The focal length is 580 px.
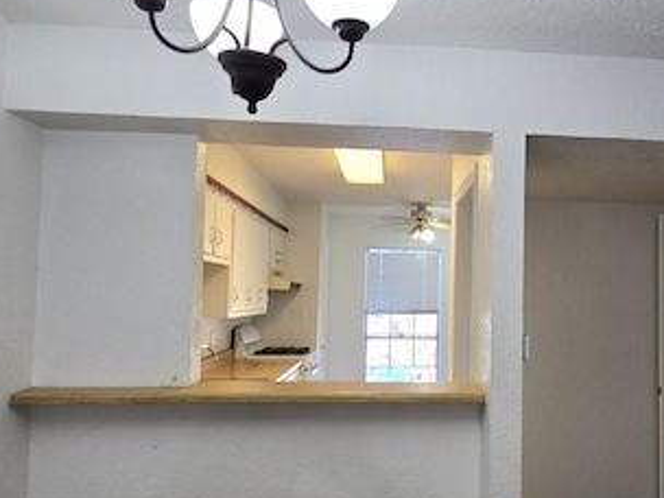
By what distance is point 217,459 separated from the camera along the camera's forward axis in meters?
2.34

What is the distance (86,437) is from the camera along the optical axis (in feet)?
7.92

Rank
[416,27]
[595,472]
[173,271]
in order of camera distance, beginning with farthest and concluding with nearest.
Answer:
1. [595,472]
2. [173,271]
3. [416,27]

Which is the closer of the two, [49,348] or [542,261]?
[49,348]

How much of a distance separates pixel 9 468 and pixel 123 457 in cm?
36

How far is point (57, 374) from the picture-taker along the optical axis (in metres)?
2.46

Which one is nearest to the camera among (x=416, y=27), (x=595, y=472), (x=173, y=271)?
(x=416, y=27)

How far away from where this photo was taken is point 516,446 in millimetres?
2031

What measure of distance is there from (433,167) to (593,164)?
4.89 feet

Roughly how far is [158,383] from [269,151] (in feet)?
6.08

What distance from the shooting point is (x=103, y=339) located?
2.45m

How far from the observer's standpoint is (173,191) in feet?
8.12

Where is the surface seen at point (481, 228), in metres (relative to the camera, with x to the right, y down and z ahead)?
(0.65, -0.08, 2.35)

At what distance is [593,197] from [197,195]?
7.54 feet

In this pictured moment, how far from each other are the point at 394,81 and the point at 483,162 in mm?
518

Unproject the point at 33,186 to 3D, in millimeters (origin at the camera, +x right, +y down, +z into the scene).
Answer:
(-1058, -218, 2473)

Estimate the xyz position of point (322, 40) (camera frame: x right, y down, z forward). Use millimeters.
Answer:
(1, -761, 2229)

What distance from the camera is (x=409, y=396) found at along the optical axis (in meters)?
2.15

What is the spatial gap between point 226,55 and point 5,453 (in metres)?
1.84

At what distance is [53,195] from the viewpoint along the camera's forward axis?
2521 mm

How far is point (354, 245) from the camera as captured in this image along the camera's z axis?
608 cm

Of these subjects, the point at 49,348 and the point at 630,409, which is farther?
the point at 630,409

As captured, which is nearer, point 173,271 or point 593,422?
point 173,271
